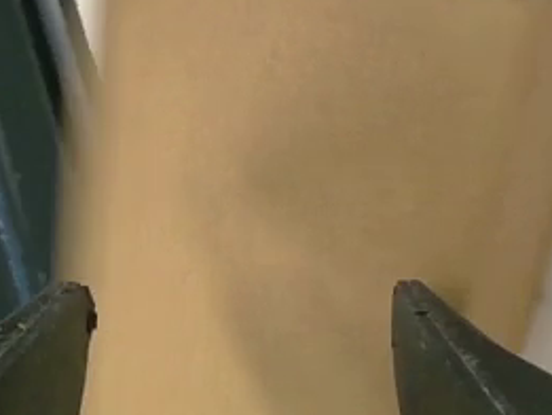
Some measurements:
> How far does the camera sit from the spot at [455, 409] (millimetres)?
107 millimetres
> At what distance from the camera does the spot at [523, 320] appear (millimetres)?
193 millimetres
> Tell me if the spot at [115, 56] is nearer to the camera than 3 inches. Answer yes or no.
No
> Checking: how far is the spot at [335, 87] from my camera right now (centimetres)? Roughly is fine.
16 centimetres
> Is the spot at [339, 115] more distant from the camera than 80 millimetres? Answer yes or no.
Yes
